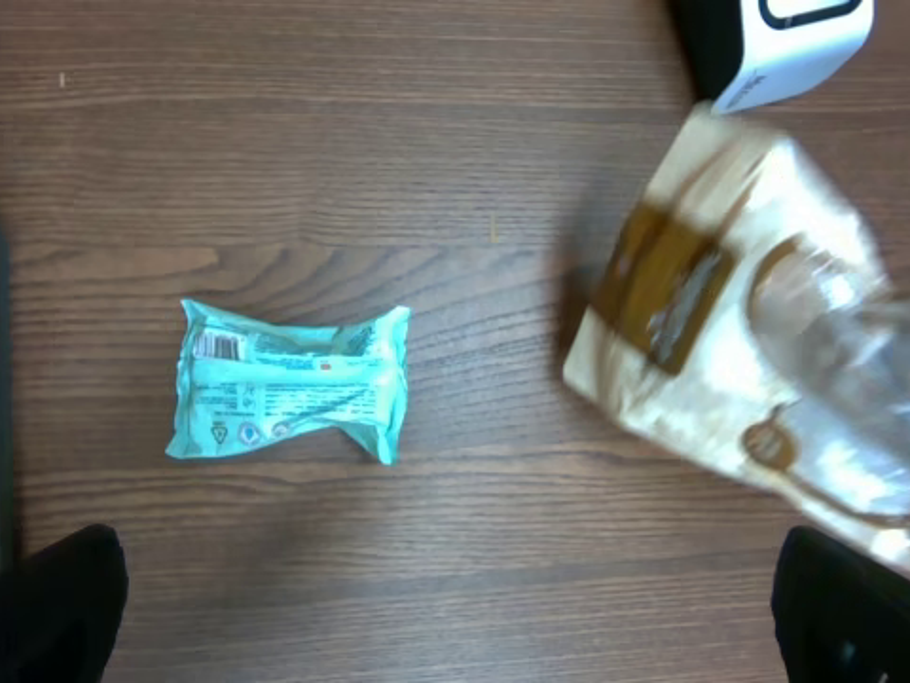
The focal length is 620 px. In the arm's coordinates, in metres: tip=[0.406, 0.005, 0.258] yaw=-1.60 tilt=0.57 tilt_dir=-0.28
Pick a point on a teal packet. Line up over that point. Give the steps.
Teal packet: pixel (287, 380)
Going straight down, the gripper lands at: (367, 449)
Gap right in the picture ≈ -0.043 m
Gap up in the picture ≈ 0.036 m
Picture right, in the arm's axes = (cos(yaw), sin(yaw)) = (cos(-1.60), sin(-1.60)) = (-0.029, -1.000)
Picture up, in the arm's axes = (-sin(yaw), cos(yaw)) = (1.000, -0.029)
Move = gap right × picture right + gap up × picture up = -0.043 × (-0.029, -1.000) + 0.036 × (1.000, -0.029) = (0.037, 0.042) m
Goal = tip + move = (0.406, 0.005) + (0.037, 0.042) = (0.443, 0.047) m
Distance to move = √(0.037² + 0.042²) = 0.056 m
Lined up before the move (within 0.02 m)? 0.056 ≥ 0.02, so no
